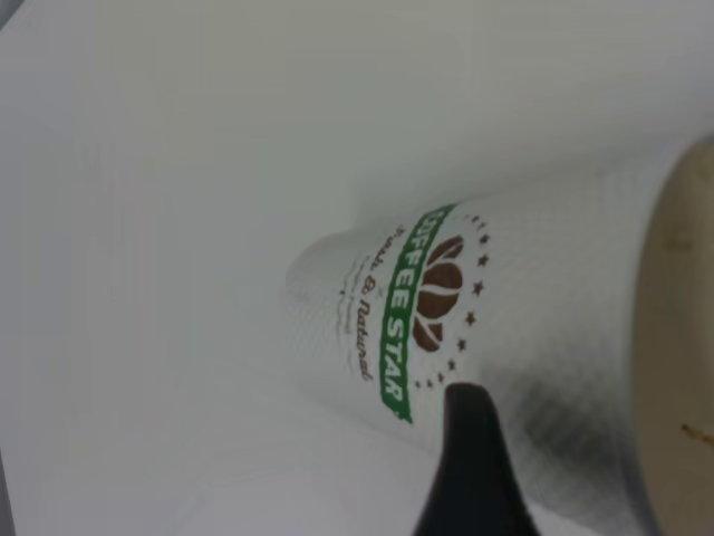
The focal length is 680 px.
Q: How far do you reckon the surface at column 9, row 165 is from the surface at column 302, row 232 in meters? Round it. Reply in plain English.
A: approx 0.27 m
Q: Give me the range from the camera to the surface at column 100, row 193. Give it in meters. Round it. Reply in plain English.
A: I'd say 0.39 m.
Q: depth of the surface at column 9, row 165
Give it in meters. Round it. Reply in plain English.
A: Depth: 0.45 m.
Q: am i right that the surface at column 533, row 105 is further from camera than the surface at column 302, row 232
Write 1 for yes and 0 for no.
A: 0
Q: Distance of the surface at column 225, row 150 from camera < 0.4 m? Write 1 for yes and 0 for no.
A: 1
